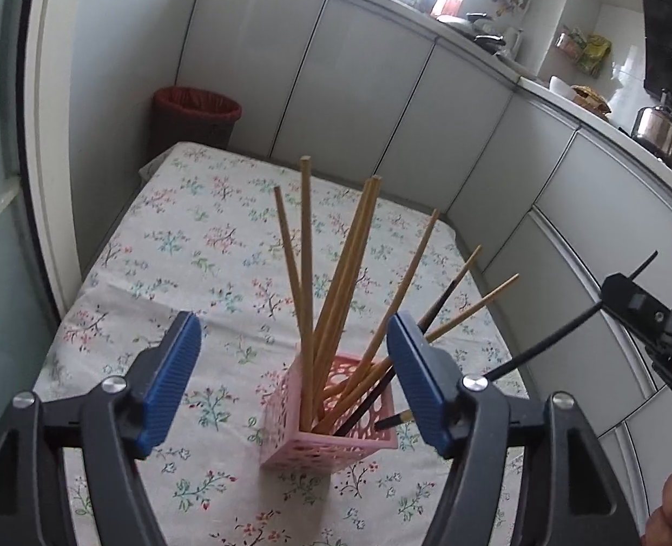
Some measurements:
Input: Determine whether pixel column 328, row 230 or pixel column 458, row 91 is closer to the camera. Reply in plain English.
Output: Between pixel column 458, row 91 and pixel column 328, row 230, the nearer to the camera turns out to be pixel column 328, row 230.
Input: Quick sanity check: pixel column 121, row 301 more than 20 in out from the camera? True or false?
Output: False.
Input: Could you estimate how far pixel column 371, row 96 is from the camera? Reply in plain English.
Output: Judging by eye, pixel column 371, row 96 is 39.9 in from the camera.
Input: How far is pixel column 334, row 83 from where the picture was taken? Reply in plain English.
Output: In this image, the depth of pixel column 334, row 83 is roughly 38.0 in.
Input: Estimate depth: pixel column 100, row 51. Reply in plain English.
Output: From where the picture was taken, pixel column 100, row 51 is about 13.9 in away.
